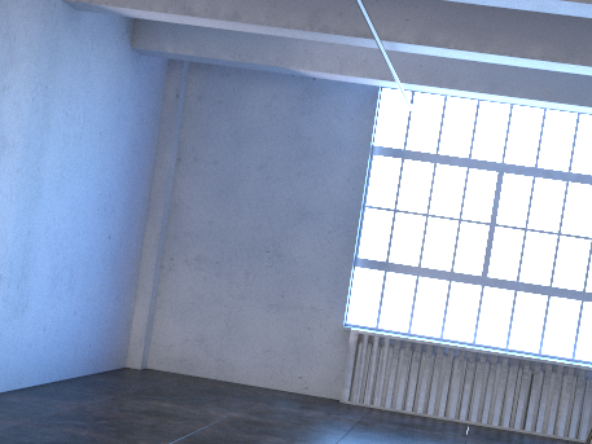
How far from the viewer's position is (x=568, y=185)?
13100 mm

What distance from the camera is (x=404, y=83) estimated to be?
11.8 m

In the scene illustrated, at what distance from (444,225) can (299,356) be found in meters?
2.28

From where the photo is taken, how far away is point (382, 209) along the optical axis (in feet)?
44.1

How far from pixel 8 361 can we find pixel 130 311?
3.29 metres

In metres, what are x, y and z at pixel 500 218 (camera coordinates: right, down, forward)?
(2.36, -0.04, 13.21)

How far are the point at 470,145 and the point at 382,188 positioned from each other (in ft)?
3.69

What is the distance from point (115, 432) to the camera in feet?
28.9

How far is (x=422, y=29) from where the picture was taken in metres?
9.79

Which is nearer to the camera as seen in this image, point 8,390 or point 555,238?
point 8,390

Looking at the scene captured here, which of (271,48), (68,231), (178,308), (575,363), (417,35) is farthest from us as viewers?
(178,308)

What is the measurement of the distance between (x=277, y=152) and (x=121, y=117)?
2127 mm

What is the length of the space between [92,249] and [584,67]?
5.25 metres

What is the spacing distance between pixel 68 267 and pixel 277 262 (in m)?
3.01

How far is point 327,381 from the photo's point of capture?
1332 cm

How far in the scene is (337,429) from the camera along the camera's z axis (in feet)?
35.4

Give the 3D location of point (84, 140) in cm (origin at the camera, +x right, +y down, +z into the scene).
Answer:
(-204, -78, 1129)

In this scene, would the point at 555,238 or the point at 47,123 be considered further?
the point at 555,238

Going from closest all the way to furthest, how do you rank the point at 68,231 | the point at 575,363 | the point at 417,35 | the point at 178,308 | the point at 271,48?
the point at 417,35 < the point at 68,231 < the point at 271,48 < the point at 575,363 < the point at 178,308

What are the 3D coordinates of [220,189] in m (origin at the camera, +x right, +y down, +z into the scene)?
(-0.88, -0.37, 13.67)

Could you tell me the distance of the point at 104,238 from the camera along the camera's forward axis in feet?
40.0

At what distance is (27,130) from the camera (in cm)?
996

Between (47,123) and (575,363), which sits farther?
(575,363)
